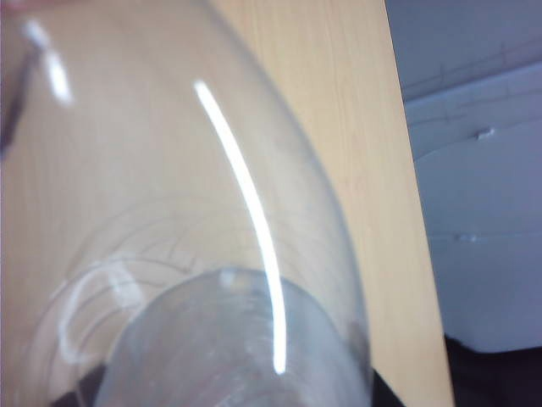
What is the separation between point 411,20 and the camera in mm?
1694

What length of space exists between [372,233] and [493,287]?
1.410 m

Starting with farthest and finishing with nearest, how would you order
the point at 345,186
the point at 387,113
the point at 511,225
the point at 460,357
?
the point at 511,225 → the point at 460,357 → the point at 387,113 → the point at 345,186

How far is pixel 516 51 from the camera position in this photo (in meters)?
1.475

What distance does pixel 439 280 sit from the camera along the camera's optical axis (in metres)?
1.714

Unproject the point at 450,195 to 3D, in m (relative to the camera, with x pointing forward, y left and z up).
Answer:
(1.667, -0.755, 0.029)

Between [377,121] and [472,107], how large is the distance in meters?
1.303

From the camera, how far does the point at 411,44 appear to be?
5.602 ft

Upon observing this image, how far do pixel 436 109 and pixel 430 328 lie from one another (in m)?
1.345

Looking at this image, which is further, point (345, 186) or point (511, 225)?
point (511, 225)

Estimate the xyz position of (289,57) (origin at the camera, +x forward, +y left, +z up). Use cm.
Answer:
(36.3, -1.3, 13.6)

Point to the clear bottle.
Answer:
(186, 253)

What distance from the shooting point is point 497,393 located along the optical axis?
3.631 feet

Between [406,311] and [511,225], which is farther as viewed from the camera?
[511,225]

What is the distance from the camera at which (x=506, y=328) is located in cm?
156.2

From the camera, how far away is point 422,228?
58.9 cm

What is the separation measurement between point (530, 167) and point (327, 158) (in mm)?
1437

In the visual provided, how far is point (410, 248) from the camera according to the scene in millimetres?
538
